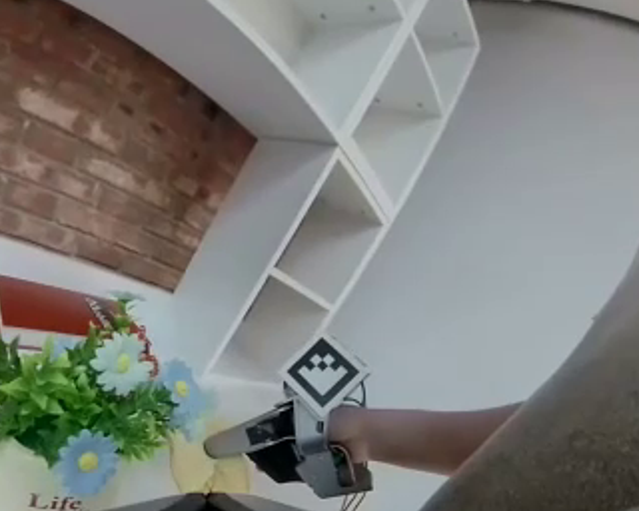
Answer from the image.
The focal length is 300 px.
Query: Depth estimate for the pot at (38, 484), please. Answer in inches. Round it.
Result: 4 inches
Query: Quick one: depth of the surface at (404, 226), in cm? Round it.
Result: 119 centimetres
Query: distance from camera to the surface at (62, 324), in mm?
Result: 324 millimetres
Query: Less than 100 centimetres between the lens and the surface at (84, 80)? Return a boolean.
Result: True
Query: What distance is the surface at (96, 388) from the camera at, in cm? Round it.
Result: 13 centimetres
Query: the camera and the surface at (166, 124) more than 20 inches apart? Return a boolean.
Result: True
